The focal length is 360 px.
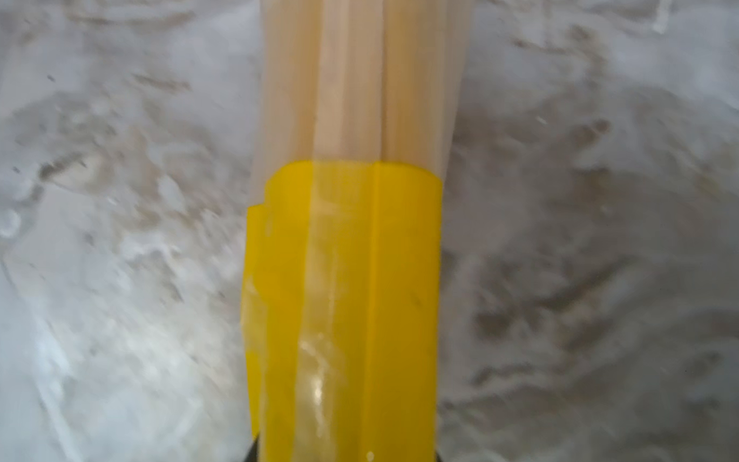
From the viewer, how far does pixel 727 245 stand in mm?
153

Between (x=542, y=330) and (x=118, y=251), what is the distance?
0.154m

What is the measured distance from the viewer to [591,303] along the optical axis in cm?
14.5

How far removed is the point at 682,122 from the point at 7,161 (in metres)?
0.245

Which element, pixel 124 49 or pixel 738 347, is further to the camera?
pixel 738 347

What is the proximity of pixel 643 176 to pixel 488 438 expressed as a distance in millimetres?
109

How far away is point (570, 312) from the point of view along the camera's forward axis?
0.473 feet

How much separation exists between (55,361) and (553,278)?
0.583 feet

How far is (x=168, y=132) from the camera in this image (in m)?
0.119

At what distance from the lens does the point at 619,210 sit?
0.146m

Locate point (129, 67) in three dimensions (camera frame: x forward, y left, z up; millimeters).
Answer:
(117, 83, 53)

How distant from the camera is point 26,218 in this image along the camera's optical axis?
0.371 feet

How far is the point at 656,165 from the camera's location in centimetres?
14.8

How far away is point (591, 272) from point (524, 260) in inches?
1.04

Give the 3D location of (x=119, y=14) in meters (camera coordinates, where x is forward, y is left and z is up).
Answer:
(0.115, 0.087, 0.070)

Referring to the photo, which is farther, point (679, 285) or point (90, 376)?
point (679, 285)

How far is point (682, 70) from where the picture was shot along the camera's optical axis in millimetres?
149

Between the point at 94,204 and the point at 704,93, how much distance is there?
0.752 feet

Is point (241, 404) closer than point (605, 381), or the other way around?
point (241, 404)

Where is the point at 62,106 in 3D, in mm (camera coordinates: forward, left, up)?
(114, 105, 40)

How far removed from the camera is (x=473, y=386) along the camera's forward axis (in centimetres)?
13.9
